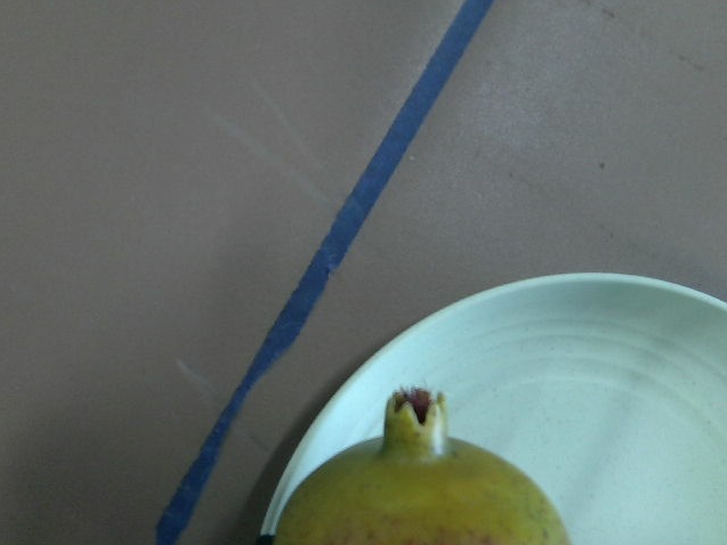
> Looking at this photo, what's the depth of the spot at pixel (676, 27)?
around 8.7 inches
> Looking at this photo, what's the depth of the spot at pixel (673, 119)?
around 8.5 inches
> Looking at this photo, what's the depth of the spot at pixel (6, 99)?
around 7.9 inches
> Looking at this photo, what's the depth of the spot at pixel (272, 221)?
around 8.0 inches
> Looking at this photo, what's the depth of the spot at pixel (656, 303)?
around 7.3 inches
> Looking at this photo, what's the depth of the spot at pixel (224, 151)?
around 8.1 inches
